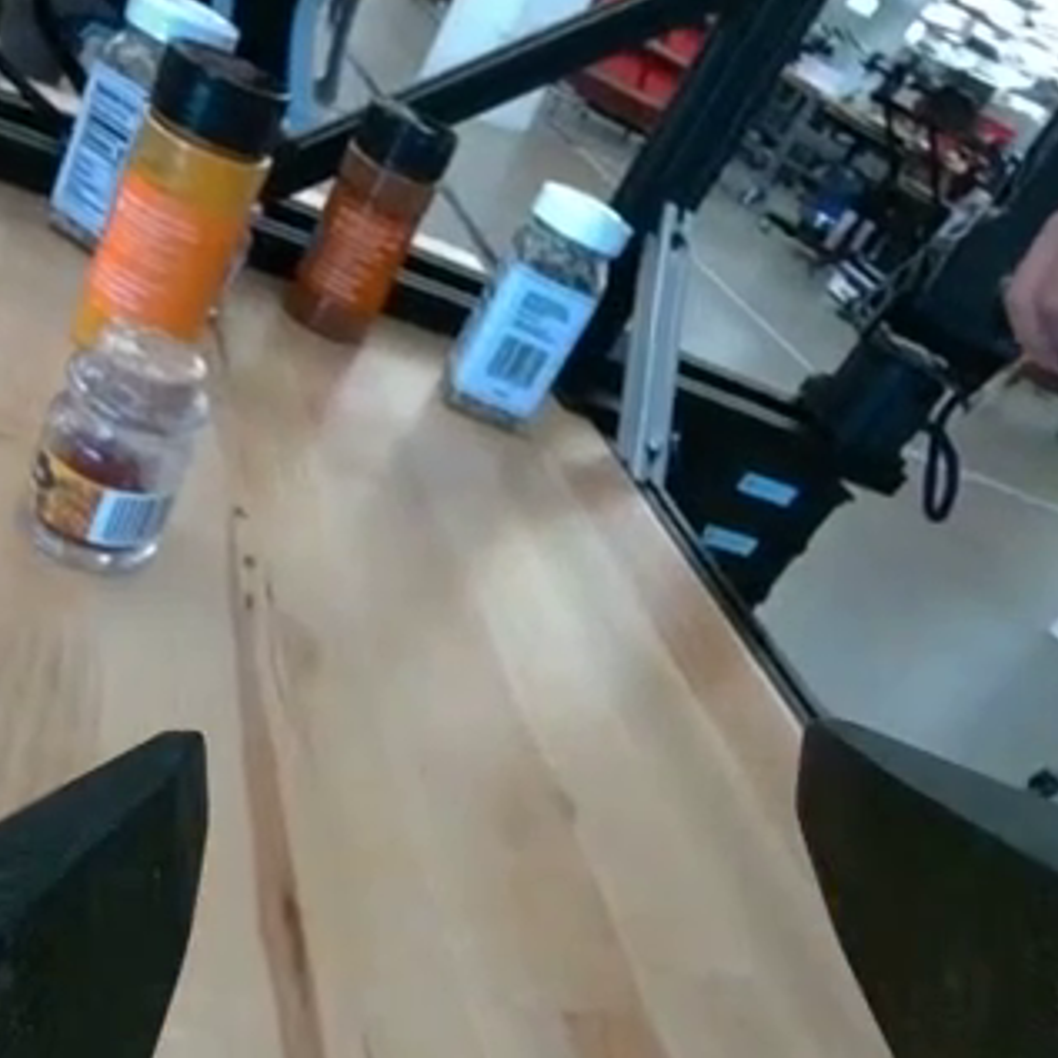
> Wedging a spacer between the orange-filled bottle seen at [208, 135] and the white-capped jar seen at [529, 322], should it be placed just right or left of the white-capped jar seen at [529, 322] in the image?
left
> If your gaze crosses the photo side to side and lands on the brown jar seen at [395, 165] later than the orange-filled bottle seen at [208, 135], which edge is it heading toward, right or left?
right
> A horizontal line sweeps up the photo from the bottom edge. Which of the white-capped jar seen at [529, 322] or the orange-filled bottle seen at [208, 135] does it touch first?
the white-capped jar
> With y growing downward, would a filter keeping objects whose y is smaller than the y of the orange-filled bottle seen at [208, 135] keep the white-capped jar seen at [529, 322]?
no
